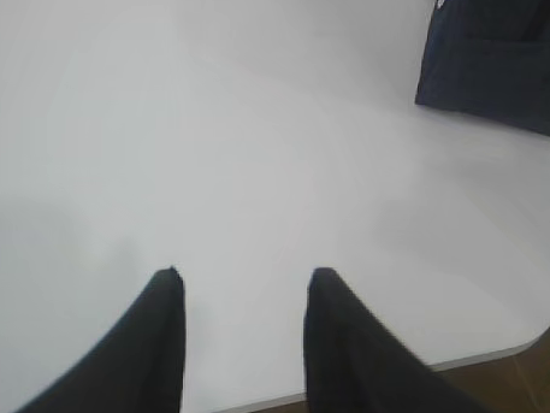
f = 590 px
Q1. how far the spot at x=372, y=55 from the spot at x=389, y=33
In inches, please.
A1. 1.2 in

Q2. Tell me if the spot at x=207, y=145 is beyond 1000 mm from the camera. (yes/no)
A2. No

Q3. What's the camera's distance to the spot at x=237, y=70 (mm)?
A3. 480 mm

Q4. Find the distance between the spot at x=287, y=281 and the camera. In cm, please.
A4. 38.0 cm

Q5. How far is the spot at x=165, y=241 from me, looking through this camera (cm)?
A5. 39.9 cm

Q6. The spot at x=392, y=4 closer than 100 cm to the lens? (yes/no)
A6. Yes

